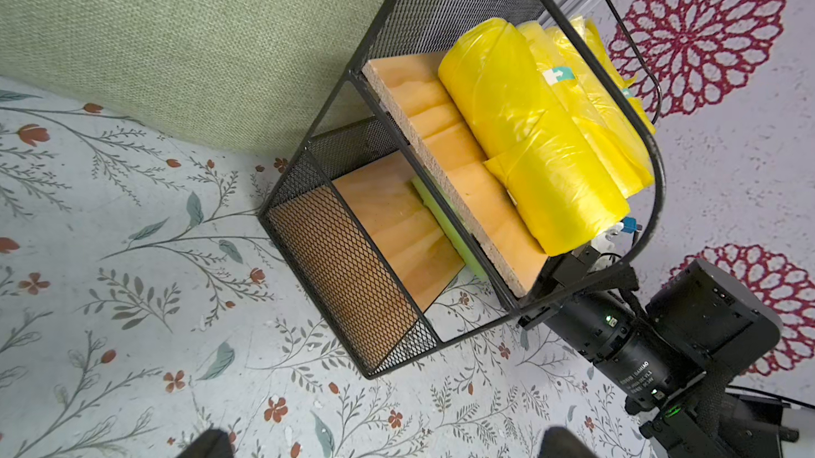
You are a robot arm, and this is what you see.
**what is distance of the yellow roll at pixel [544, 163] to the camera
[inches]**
Depth: 8.2 inches.

